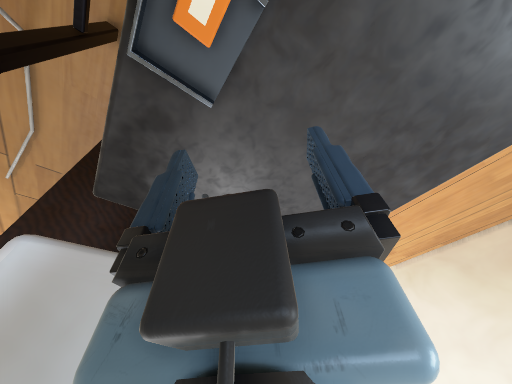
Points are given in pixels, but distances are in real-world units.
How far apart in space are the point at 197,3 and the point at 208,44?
0.037 metres

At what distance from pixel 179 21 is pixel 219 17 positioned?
47mm

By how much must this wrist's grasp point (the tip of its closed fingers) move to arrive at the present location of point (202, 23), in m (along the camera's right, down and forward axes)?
(-0.057, -0.168, 0.069)

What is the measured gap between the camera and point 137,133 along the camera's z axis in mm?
340

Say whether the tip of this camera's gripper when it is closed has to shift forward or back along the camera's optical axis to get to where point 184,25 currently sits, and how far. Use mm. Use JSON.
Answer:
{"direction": "forward", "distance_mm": 69}

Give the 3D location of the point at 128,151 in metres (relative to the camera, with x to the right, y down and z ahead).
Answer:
(-0.246, -0.078, 0.365)

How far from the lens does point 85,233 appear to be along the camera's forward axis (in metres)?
0.673

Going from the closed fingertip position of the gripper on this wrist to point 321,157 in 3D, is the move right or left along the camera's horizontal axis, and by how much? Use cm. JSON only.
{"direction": "right", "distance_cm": 4.6}

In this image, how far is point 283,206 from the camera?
1.645 ft

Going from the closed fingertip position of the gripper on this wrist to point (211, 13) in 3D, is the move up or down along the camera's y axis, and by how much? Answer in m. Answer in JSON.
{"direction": "up", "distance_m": 0.175}

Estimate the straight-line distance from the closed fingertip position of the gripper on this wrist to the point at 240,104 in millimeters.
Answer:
196

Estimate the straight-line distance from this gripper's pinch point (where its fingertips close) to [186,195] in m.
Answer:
0.058

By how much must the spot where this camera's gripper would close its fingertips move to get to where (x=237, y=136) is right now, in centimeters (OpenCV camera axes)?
(-2.8, -7.2, 19.9)

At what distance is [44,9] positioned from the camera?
725 millimetres

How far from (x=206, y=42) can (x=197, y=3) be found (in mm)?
35

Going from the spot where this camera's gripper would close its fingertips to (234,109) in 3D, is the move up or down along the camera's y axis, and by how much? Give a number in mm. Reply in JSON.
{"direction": "up", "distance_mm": 108}

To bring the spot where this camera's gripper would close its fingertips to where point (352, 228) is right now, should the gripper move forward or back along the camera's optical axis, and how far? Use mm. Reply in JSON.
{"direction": "back", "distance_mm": 89}

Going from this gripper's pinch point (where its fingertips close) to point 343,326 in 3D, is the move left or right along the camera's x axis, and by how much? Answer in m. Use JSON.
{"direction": "right", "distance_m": 0.028}

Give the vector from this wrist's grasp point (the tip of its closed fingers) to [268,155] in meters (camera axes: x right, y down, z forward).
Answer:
(0.032, -0.043, 0.232)

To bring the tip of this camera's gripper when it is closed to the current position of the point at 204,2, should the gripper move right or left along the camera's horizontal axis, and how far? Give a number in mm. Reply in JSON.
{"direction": "left", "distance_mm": 51}
